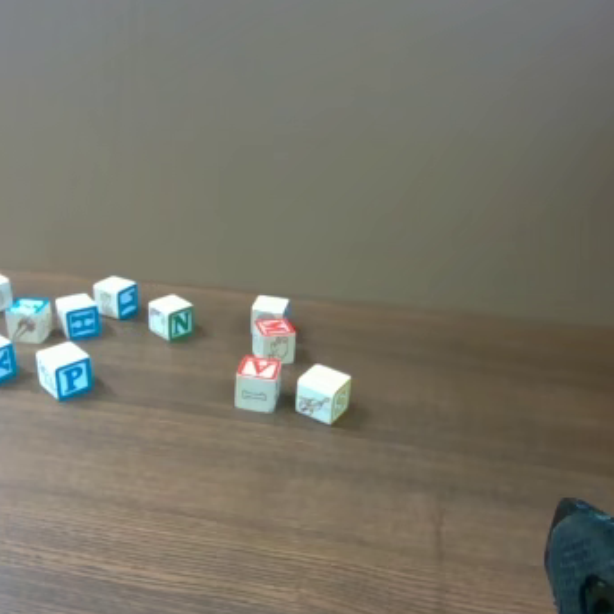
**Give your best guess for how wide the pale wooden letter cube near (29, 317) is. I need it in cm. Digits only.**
3.9

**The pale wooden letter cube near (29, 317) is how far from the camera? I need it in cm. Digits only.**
50.6

